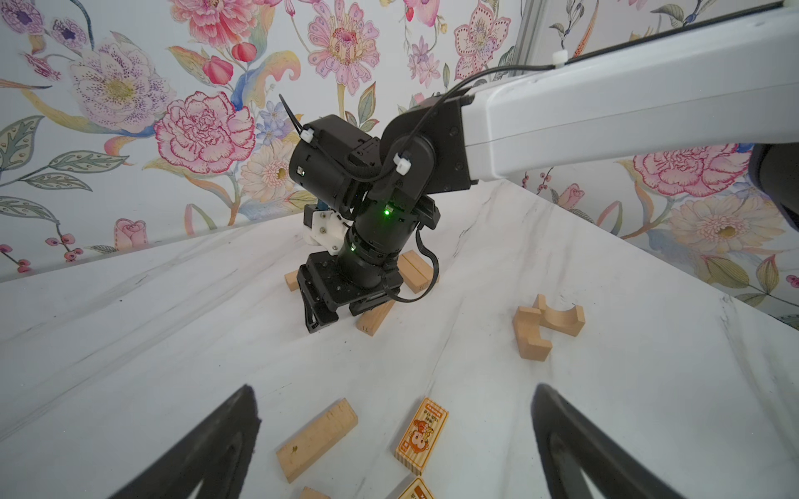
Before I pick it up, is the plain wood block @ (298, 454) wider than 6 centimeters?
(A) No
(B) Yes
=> (A) No
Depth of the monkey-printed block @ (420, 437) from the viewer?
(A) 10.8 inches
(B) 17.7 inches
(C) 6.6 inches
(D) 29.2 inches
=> (A) 10.8 inches
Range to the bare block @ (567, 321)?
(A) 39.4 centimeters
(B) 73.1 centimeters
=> (A) 39.4 centimeters
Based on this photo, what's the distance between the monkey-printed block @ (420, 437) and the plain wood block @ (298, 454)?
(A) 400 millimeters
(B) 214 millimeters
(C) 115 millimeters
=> (C) 115 millimeters
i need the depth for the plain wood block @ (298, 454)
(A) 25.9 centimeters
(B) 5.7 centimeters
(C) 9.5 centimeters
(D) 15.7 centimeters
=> (A) 25.9 centimeters
